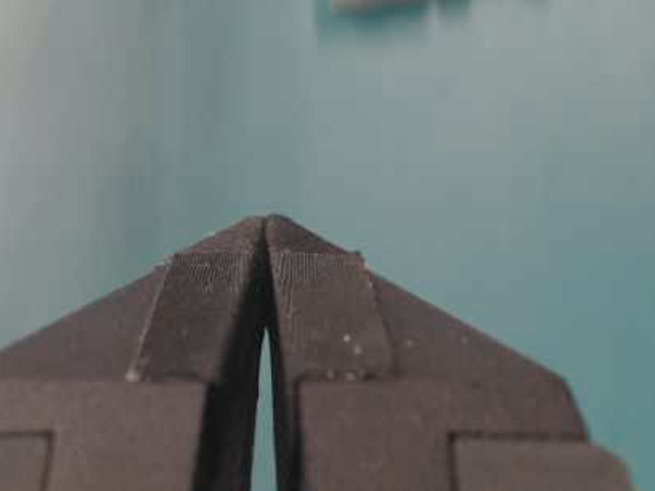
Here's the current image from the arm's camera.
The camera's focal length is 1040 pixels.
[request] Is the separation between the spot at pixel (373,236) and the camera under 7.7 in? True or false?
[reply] False
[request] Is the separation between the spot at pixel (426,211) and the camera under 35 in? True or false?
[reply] True
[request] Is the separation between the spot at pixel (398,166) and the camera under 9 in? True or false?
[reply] False
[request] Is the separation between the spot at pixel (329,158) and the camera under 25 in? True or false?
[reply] True
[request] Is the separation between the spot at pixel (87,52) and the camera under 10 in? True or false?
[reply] False
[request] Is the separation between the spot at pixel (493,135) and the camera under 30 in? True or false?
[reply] True
